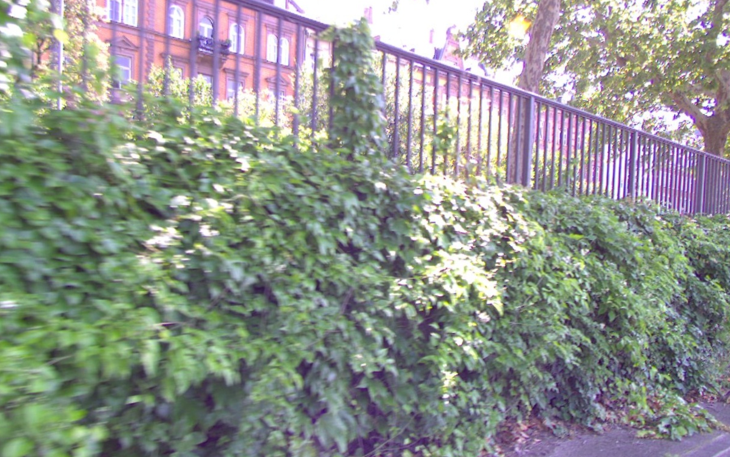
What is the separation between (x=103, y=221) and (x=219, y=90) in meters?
1.12

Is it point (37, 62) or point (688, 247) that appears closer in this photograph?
point (37, 62)

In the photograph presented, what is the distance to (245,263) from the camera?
266cm

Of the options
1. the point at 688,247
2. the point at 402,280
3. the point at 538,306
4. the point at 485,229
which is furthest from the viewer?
the point at 688,247

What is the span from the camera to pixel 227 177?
9.35ft

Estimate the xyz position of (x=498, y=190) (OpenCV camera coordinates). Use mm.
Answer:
(961, -258, 4412)

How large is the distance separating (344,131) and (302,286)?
3.38ft

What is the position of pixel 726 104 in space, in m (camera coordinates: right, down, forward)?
(9.00, -2.96, 15.45)

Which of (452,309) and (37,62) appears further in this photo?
(452,309)

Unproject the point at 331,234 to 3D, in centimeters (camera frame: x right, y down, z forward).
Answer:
(-17, 3, 303)

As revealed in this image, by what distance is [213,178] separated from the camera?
276 cm

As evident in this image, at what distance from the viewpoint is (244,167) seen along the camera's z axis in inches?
114

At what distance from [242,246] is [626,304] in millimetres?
3190

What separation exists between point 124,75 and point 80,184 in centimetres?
99

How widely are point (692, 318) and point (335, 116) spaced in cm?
442

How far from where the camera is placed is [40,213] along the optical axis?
6.35ft

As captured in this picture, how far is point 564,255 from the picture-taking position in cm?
453

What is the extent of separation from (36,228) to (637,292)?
4.57m

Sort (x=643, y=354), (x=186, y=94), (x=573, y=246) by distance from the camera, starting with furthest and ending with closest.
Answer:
(x=643, y=354)
(x=573, y=246)
(x=186, y=94)

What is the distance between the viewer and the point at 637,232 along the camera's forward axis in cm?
512

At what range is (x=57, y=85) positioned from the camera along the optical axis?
2.16 metres

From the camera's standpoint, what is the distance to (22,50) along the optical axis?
8.44 ft

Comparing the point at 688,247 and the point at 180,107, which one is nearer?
the point at 180,107
